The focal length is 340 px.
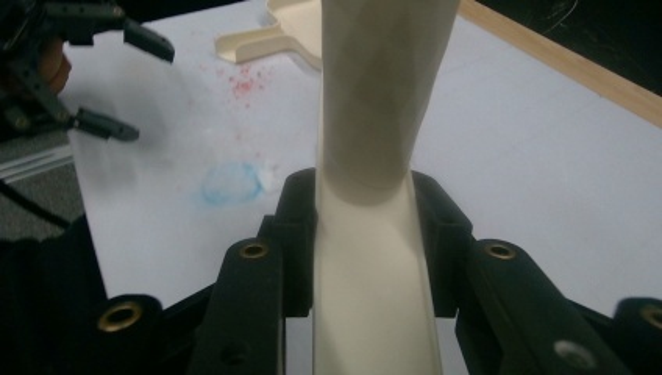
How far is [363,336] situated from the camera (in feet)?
0.23

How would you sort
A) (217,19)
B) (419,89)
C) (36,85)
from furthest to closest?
(217,19) → (36,85) → (419,89)

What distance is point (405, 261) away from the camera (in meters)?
0.08

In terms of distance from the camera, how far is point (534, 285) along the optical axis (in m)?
0.06

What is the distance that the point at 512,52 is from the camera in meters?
0.42

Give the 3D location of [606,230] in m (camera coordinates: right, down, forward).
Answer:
(0.215, 0.034, 0.262)

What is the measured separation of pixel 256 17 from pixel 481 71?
29.1 cm

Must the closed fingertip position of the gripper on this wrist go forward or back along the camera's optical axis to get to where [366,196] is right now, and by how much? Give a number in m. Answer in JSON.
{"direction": "back", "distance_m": 0.019}

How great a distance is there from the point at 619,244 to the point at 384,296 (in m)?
0.27

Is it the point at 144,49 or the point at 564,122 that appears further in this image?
the point at 564,122

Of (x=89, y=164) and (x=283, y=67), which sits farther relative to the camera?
(x=283, y=67)

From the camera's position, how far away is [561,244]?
0.25 meters

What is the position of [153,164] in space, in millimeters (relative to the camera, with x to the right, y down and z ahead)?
(-149, -19, 286)

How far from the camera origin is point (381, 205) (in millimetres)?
92

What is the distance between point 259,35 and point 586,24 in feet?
5.82

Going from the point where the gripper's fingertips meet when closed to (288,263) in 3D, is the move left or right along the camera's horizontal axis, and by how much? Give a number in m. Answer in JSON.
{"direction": "left", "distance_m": 0.019}

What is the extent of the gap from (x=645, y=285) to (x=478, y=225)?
0.12 meters

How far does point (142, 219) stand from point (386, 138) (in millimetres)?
234

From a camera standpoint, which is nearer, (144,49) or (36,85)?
(36,85)

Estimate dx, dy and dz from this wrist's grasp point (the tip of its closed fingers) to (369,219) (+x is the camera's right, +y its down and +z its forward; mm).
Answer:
(1, 2, -23)

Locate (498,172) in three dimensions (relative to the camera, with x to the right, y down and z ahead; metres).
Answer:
(0.146, -0.013, 0.294)

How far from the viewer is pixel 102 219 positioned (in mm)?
252

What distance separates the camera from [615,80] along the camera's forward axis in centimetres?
41.9

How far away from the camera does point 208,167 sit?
28.6 cm

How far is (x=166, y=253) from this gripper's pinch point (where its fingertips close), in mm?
180

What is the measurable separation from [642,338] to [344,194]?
0.213 feet

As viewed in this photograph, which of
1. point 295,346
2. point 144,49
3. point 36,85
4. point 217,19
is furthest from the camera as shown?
point 217,19
